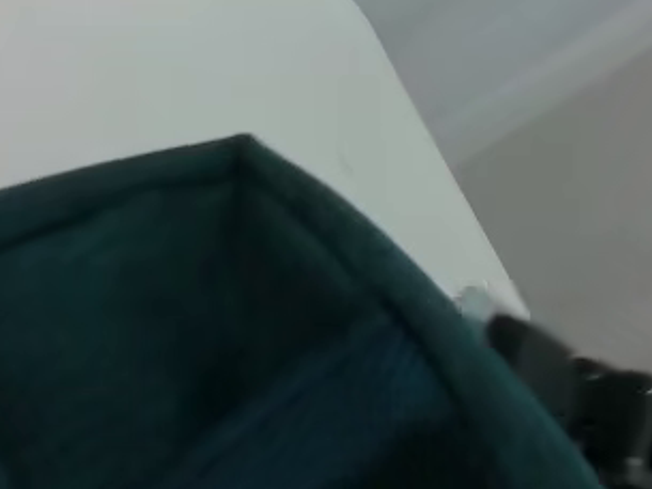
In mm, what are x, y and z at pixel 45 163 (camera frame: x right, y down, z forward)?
(-111, -32, 516)

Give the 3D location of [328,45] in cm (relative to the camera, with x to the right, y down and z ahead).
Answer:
(0.1, -12.3, 80.1)

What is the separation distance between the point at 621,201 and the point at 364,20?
2.381 feet

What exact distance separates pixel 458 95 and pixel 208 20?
2.088 feet

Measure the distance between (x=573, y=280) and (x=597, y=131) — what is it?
0.591ft

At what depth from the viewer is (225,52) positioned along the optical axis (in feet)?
2.25

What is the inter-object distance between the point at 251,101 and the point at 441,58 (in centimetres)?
48.0

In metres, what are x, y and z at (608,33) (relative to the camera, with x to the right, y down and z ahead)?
(0.289, -0.217, 1.329)

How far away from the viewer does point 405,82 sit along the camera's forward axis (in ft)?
3.77

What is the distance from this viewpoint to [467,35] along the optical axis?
1.09 m

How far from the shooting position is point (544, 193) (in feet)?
5.11

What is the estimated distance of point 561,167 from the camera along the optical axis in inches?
60.89

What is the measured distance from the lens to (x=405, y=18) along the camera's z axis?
979 mm

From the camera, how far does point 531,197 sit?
1.57 metres

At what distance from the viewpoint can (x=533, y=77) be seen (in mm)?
1363

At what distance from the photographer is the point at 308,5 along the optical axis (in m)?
0.81

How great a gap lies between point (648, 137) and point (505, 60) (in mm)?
330
